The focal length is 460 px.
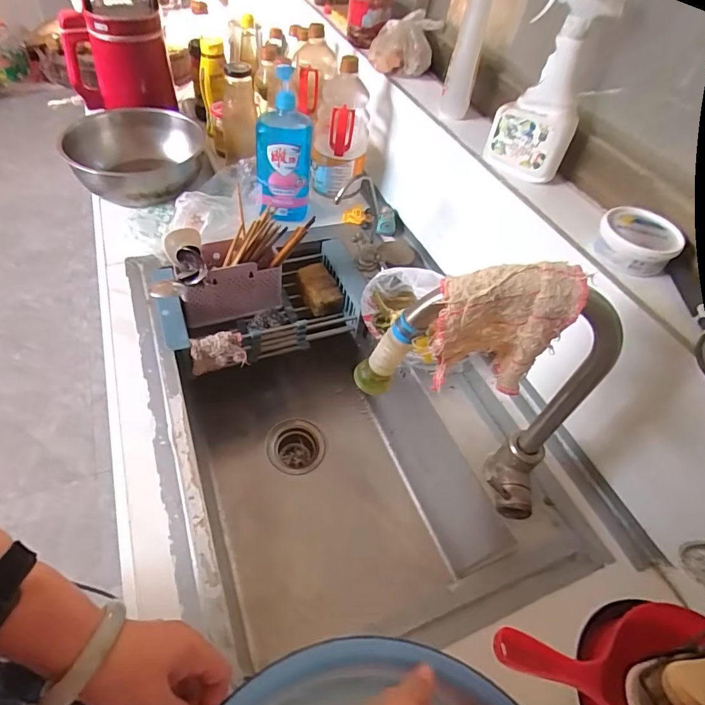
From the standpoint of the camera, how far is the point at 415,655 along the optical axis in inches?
16.71

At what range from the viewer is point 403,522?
822 millimetres

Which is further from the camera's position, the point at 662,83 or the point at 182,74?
the point at 182,74

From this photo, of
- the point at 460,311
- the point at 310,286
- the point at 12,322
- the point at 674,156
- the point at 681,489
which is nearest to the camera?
the point at 460,311

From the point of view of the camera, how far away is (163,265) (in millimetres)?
849

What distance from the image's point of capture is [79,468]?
1412 mm

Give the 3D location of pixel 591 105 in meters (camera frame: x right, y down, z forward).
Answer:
(0.316, -0.330, 0.604)

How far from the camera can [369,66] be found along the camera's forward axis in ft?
2.893

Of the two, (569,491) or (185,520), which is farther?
(569,491)

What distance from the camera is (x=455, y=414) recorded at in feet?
2.347

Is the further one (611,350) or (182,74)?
(182,74)

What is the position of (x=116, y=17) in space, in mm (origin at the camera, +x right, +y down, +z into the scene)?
(-541, -767, 945)

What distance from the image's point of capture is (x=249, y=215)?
0.937 meters

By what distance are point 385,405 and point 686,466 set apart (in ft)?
1.572

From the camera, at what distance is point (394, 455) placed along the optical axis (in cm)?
90.3

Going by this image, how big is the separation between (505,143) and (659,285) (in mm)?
283

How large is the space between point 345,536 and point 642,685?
0.495 meters

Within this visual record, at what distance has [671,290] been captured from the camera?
56.3 centimetres

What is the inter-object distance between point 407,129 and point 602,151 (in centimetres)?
36.4

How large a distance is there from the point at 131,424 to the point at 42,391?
1.179m

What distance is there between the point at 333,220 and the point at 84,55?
88.8 centimetres

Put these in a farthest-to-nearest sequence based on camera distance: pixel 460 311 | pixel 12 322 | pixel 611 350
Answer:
pixel 12 322 → pixel 611 350 → pixel 460 311

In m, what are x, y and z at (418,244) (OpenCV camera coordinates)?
(0.135, -0.229, 0.950)
